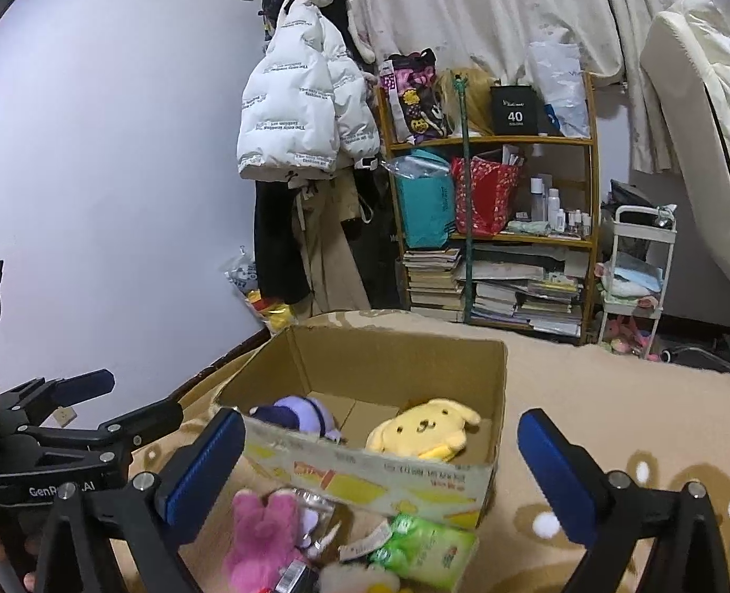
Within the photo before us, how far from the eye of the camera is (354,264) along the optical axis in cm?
119.0

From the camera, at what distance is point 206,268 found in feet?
3.789

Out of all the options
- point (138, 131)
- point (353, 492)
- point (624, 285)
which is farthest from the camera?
point (138, 131)

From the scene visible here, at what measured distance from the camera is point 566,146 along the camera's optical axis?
36.59 inches

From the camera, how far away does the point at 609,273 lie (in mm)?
742

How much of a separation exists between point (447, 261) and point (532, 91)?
65.1 cm

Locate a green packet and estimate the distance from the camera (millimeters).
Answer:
(431, 550), 186 millimeters

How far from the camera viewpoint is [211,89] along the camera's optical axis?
3.319ft

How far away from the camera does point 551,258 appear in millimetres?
982

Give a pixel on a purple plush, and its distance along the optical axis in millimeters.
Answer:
[299,412], 304 millimeters

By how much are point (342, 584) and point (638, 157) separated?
130.1cm

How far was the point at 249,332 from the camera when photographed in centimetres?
136.4

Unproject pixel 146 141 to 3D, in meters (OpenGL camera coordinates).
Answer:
(-0.784, 0.565, -0.868)

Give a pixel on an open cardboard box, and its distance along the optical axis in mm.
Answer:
(383,478), 209 mm

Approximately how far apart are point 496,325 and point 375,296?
47.8cm

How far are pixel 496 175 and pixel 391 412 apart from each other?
82.5cm

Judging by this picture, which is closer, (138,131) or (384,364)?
(384,364)

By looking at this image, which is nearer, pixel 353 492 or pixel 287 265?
pixel 353 492

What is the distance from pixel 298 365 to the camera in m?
0.392

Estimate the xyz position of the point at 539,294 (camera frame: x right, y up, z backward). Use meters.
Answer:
(0.593, 0.015, -0.996)

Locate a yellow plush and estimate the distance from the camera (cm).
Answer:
(425,428), 28.3 cm

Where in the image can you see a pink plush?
(264, 533)

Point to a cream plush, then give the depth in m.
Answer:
(359, 580), 0.162 m
